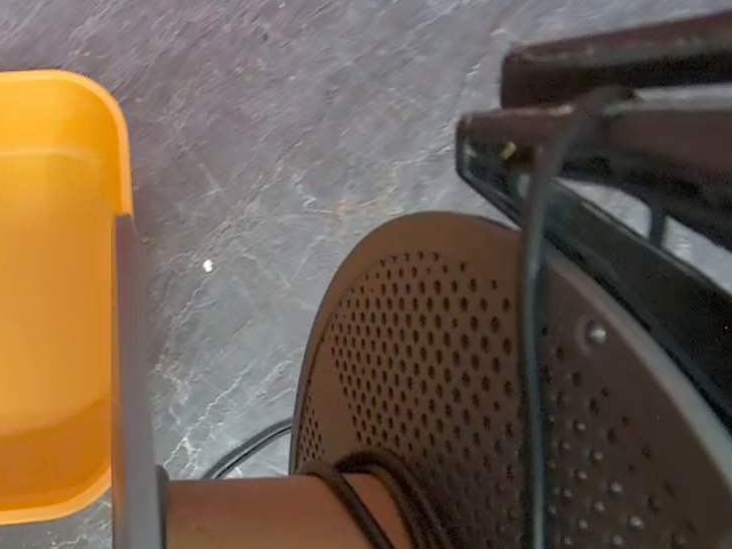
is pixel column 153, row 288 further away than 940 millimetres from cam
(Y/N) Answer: N
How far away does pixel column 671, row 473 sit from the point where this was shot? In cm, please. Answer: 9.7 centimetres
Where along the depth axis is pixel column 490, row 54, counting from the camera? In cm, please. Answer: 53.4 centimetres
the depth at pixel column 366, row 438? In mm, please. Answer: 169 millimetres
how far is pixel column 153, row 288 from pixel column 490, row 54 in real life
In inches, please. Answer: 11.5 inches
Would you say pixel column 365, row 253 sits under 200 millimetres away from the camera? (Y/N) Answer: Y
